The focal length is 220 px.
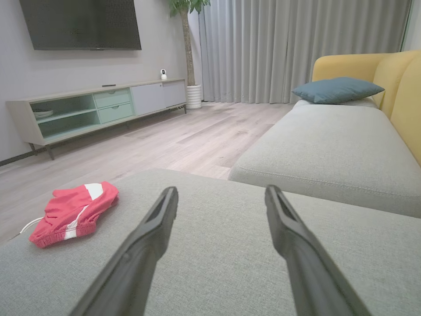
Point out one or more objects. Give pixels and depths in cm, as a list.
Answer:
- garment (73, 213): 39.2 cm

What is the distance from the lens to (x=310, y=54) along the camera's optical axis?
3.259 metres

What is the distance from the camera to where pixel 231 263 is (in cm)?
28.8

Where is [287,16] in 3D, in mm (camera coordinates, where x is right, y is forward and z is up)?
(1134, 3243, 2069)

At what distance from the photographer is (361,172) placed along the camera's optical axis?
56.1cm

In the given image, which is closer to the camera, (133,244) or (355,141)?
(133,244)

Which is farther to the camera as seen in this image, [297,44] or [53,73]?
[297,44]

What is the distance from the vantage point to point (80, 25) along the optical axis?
7.327 ft

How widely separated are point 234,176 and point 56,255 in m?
0.504

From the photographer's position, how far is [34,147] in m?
2.035

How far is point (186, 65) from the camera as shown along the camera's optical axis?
141.76 inches

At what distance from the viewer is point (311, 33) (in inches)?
124.63

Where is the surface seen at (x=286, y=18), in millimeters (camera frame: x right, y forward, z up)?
(1120, 3261, 2054)

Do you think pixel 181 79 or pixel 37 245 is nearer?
pixel 37 245

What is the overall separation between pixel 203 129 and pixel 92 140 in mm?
1186

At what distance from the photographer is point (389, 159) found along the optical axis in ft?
2.007

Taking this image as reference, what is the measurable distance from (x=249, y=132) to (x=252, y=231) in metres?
1.935

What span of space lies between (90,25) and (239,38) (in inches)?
89.64
